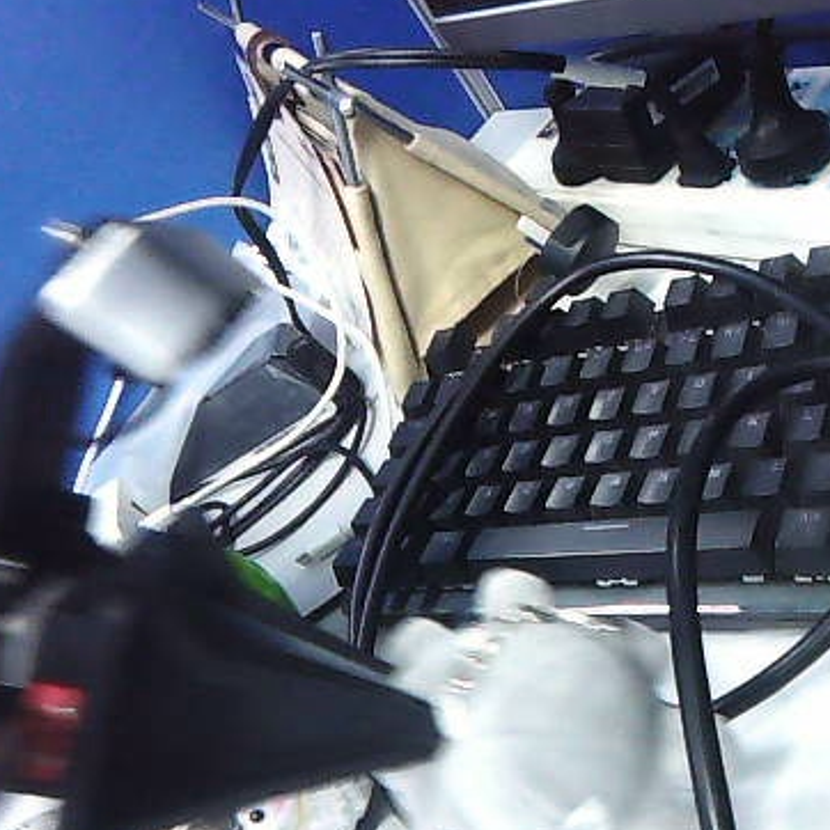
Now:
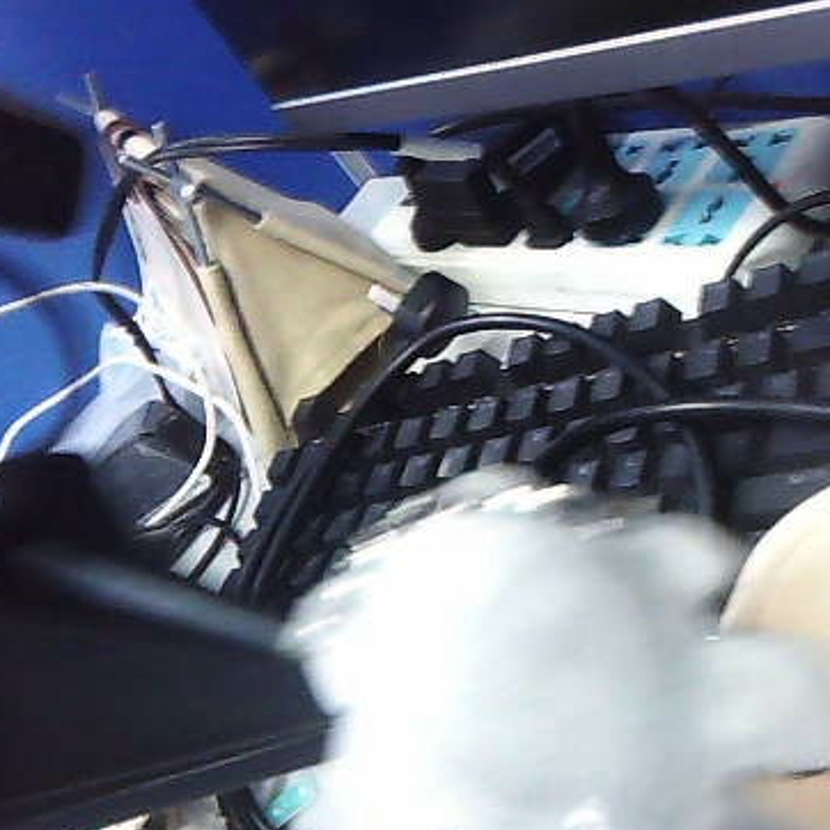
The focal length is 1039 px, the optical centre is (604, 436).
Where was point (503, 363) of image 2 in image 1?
[658, 304]
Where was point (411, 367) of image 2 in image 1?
[557, 304]
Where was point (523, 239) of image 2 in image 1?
[674, 177]
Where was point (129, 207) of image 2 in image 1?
[273, 122]
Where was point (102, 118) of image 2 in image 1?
[243, 30]
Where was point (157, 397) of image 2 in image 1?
[286, 320]
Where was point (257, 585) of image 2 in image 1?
[394, 525]
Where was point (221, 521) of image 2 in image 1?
[346, 449]
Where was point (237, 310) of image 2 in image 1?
[380, 235]
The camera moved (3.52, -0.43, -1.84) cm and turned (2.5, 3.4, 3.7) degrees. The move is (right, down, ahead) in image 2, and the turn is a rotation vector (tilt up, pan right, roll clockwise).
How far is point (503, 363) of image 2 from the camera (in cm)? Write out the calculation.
Same point in image 1: (658, 304)
Lens distortion: small
Corrected for the turn = (658, 304) rotated by (-2.5, -3.4, -3.7) degrees = (589, 349)
Disparity in x = 589 - 503 = 86 px
Pixels from centre = 589 - 604 = -15 px
Depth = (focal length * move right - pixels from centre * move ahead) / disparity = (1039 * 3.52 - (-15) * (-1.84)) / 86 = (3657.28 - 27.6) / 86 = 3629.68 / 86 = 42.2 cm
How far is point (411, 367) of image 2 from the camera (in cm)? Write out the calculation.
Same point in image 1: (557, 304)
Lens distortion: small
Corrected for the turn = (557, 304) rotated by (-2.5, -3.4, -3.7) degrees = (488, 355)
Disparity in x = 488 - 411 = 77 px
Pixels from centre = 488 - 604 = -116 px
Depth = (focal length * move right - pixels from centre * move ahead) / disparity = (1039 * 3.52 - (-116) * (-1.84)) / 77 = (3657.28 - 213.44) / 77 = 3443.84 / 77 = 44.7 cm
